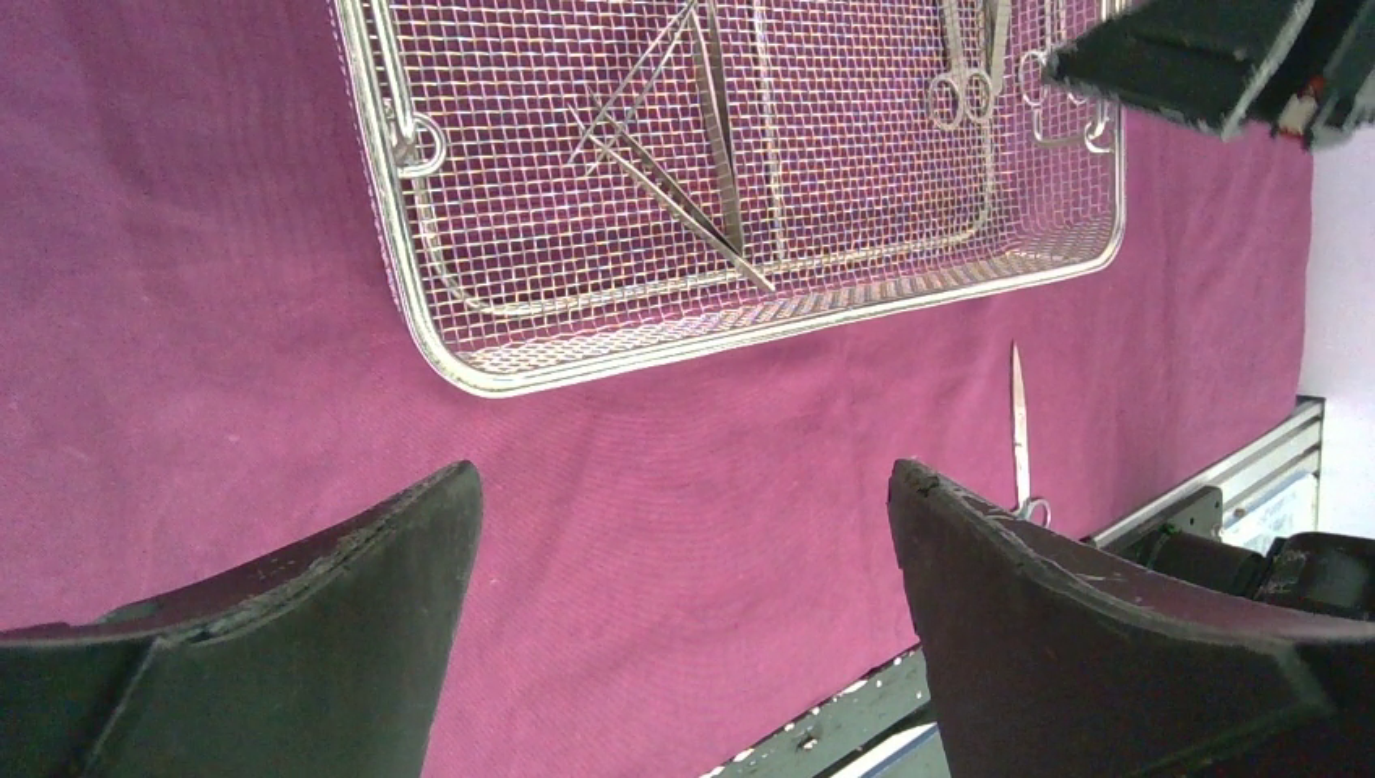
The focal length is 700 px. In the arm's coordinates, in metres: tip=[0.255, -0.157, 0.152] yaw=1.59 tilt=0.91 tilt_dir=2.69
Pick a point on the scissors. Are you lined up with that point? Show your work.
Scissors: pixel (967, 80)
Going straight down, the gripper lands at: (505, 405)
Gap right in the image ≈ 0.252 m
Gap up in the image ≈ 0.162 m
Image right, in the arm's axes = (cos(yaw), sin(yaw)) = (cos(1.59), sin(1.59)) = (-0.019, 1.000)
Image up, in the arm's axes = (-sin(yaw), cos(yaw)) = (-1.000, -0.019)
Move = gap right × image right + gap up × image up = 0.252 × (-0.019, 1.000) + 0.162 × (-1.000, -0.019) = (-0.167, 0.249) m
Goal = tip + move = (0.255, -0.157) + (-0.167, 0.249) = (0.088, 0.092) m
Length of the move = √((-0.167)² + 0.249²) = 0.300 m
Lined up (within 0.02 m)? 0.300 ≥ 0.02, so no
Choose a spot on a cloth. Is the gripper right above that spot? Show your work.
Cloth: pixel (226, 401)
Going straight down, the gripper lands at: (505, 405)
Gap right in the image ≈ -0.092 m
Gap up in the image ≈ 0.008 m
Image right, in the arm's axes = (cos(yaw), sin(yaw)) = (cos(1.59), sin(1.59)) = (-0.019, 1.000)
Image up, in the arm's axes = (-sin(yaw), cos(yaw)) = (-1.000, -0.019)
Move = gap right × image right + gap up × image up = -0.092 × (-0.019, 1.000) + 0.008 × (-1.000, -0.019) = (-0.006, -0.092) m
Goal = tip + move = (0.255, -0.157) + (-0.006, -0.092) = (0.249, -0.249) m
Length of the move = √((-0.006)² + (-0.092)²) = 0.092 m
Lined up (within 0.02 m)? 0.092 ≥ 0.02, so no
